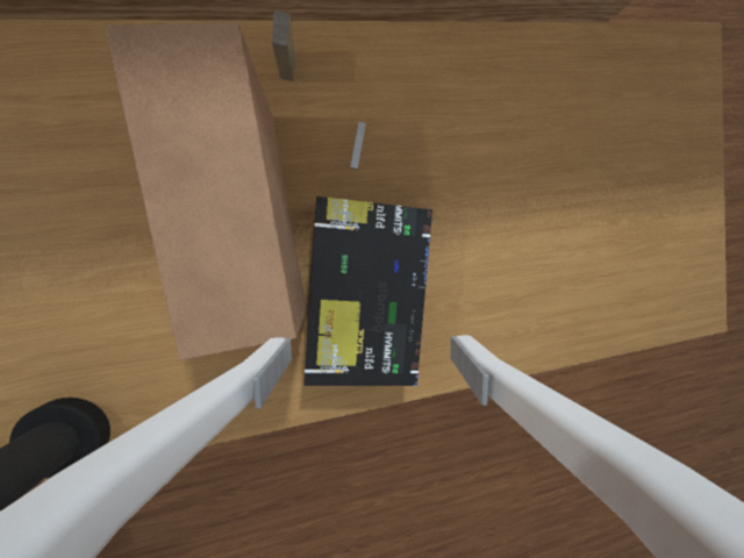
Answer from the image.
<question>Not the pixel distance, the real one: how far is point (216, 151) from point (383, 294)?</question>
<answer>around 21.9 cm</answer>
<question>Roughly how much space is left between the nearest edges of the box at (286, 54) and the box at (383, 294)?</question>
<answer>around 15.8 cm</answer>
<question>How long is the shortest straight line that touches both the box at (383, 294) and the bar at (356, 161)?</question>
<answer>around 5.3 cm</answer>
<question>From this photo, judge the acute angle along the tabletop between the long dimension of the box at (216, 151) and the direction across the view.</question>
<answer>around 81°</answer>
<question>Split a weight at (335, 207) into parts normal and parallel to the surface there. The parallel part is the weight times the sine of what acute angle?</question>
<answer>around 0°</answer>
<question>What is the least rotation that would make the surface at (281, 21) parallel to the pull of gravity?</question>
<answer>around 89°</answer>
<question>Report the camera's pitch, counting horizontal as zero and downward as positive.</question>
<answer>around 80°</answer>
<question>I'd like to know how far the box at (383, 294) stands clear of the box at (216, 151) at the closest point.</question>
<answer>around 0.5 cm</answer>
